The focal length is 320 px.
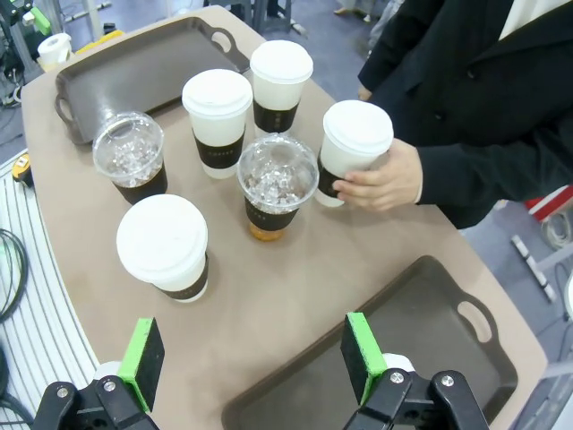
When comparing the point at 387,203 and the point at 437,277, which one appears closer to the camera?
the point at 387,203

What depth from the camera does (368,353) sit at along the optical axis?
0.369ft

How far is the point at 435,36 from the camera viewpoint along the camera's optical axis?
0.441m

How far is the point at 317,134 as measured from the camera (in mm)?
581

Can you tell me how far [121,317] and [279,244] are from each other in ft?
0.830

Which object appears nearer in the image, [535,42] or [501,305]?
[535,42]

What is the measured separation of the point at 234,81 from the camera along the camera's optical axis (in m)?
0.386

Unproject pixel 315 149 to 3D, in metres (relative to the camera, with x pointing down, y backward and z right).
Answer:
(-0.132, -0.565, 0.050)

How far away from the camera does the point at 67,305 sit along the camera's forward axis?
0.518 meters

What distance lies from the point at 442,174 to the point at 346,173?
14.2cm

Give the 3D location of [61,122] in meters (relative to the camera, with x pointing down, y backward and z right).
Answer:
(-0.206, -0.528, -0.461)

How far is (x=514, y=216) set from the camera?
1804mm

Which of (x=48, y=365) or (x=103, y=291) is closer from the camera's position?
(x=103, y=291)

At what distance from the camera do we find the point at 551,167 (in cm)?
38.0

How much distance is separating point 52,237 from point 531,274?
7.438ft

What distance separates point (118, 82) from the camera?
58.5cm

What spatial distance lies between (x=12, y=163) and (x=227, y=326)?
0.745 metres
